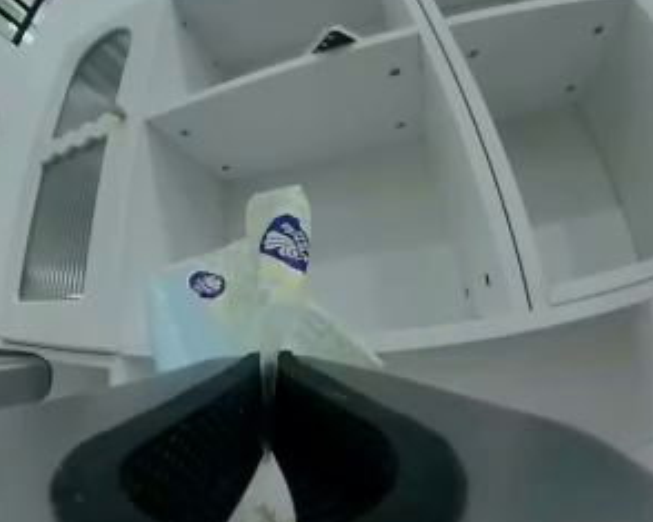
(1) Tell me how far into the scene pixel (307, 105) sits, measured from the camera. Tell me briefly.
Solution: The distance from the camera to pixel (307, 105) is 42.4 cm.
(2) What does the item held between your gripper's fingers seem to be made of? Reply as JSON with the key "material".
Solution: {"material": "thin flexible plastic"}
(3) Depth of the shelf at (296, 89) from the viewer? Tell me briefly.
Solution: The range from the camera to the shelf at (296, 89) is 38.9 cm.
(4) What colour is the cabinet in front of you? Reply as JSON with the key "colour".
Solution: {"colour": "white"}
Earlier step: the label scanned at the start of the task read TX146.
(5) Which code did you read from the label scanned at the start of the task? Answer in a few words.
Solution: TX146
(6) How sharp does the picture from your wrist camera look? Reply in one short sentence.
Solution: The picture is rather soft and blurry, with little fine detail.
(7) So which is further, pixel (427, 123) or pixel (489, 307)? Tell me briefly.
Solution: In this photo, of pixel (427, 123) and pixel (489, 307), the more distant one is pixel (427, 123).
